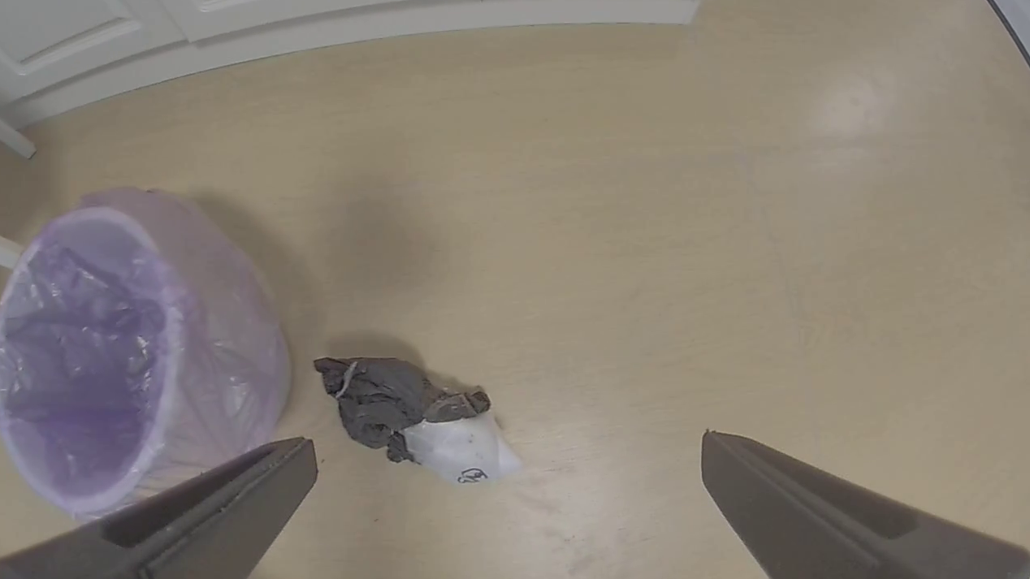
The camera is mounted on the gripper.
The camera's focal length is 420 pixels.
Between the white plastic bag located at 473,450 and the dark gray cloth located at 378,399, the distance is ten centimetres.
